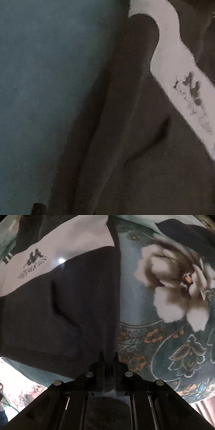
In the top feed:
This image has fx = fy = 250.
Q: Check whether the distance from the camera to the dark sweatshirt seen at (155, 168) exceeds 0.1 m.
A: Yes
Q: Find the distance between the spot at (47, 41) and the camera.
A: Around 0.179 m
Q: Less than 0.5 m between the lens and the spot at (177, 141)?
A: Yes
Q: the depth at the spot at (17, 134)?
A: Around 0.145 m
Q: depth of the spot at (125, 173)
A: Around 0.189 m
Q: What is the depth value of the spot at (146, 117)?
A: Around 0.224 m
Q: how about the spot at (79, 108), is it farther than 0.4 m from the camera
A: No
